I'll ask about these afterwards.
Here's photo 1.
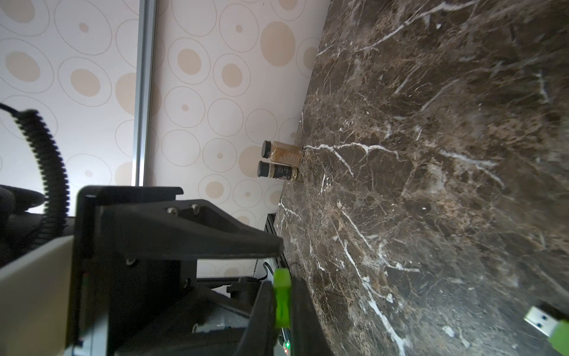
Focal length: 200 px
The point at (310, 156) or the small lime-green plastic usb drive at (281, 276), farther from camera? The point at (310, 156).
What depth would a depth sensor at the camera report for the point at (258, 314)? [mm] About 70 mm.
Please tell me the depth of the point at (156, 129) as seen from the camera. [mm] About 561 mm.
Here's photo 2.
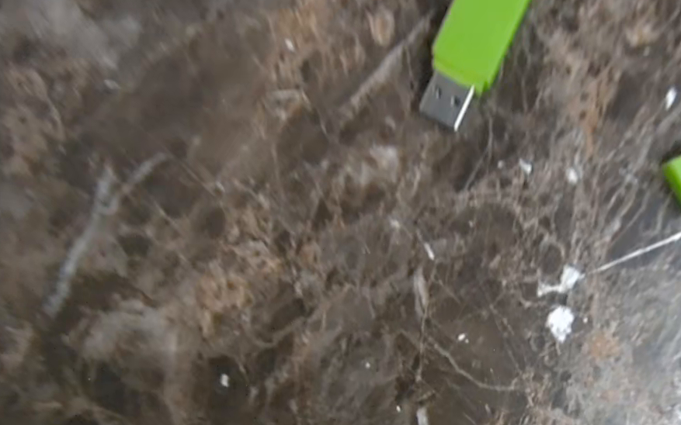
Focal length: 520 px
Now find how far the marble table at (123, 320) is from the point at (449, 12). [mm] About 131 mm.
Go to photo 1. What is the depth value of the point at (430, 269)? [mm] About 202 mm.
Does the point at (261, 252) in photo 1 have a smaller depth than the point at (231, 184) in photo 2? Yes.
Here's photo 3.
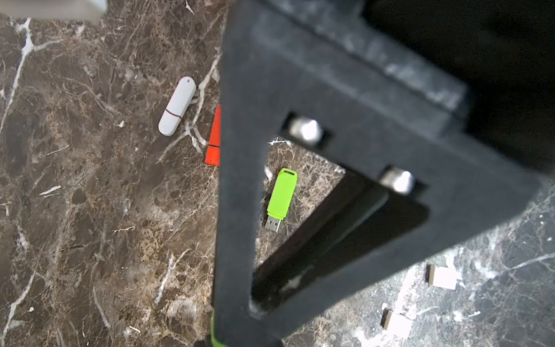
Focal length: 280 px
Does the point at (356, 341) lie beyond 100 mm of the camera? Yes.
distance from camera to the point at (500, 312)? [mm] About 260 mm.
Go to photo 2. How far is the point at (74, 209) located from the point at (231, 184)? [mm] About 50 mm.
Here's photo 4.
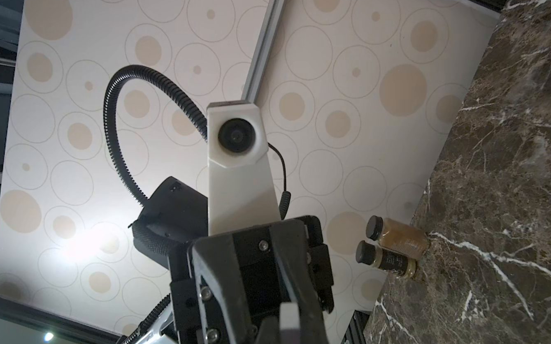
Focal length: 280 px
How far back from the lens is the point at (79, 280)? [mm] About 749 mm.
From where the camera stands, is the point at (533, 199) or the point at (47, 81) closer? The point at (533, 199).
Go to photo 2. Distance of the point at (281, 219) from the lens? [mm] About 168 mm.
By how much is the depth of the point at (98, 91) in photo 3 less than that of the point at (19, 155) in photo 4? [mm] 407 mm.
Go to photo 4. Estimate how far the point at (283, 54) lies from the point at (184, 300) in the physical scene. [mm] About 532 mm.
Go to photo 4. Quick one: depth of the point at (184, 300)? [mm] About 178 mm.
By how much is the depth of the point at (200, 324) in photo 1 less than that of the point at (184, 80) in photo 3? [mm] 144 mm.
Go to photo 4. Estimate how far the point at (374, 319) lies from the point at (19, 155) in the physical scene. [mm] About 898 mm.
